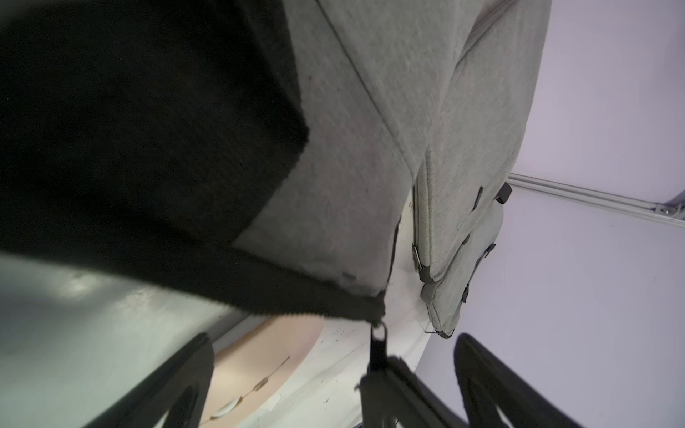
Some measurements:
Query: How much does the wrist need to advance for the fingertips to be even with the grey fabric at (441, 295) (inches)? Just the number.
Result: 9.8
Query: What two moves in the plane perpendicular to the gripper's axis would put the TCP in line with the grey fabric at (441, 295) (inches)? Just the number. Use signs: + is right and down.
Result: [7.0, 8.7]
